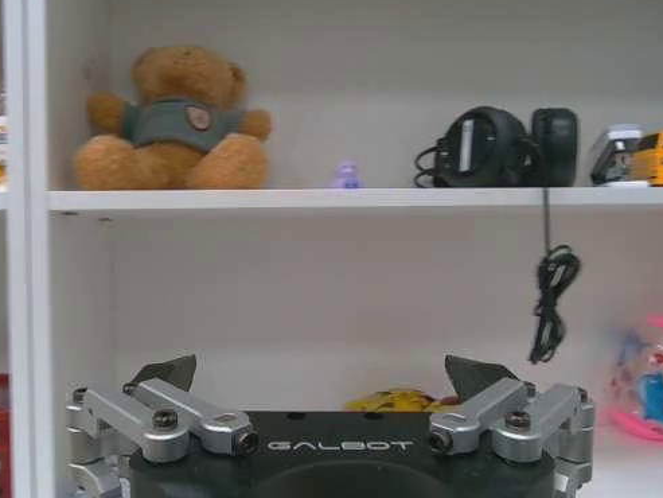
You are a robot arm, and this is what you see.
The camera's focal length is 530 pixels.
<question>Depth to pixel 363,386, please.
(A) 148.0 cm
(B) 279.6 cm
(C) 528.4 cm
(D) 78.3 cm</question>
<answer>D</answer>
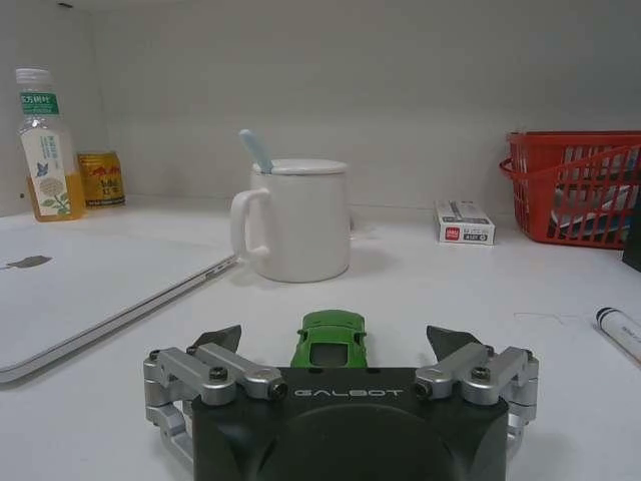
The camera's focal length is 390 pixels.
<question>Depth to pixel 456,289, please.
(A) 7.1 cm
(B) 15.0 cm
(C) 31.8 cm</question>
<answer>C</answer>
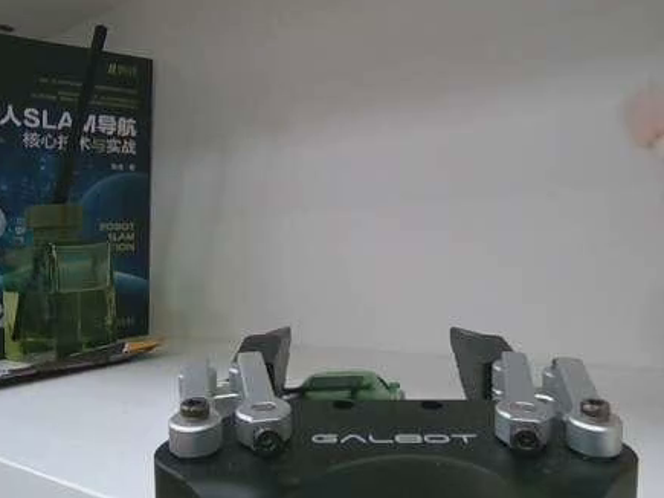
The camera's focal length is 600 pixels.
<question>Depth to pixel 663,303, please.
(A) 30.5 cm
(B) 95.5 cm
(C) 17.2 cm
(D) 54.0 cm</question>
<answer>A</answer>
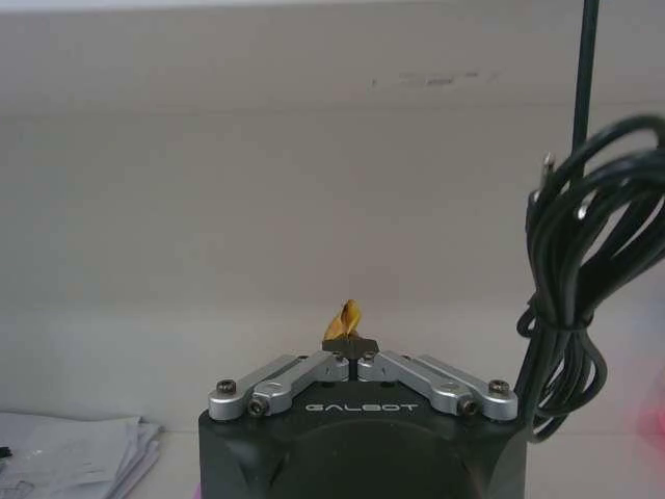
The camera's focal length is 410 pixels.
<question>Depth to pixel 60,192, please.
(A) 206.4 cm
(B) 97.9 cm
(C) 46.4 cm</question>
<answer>C</answer>
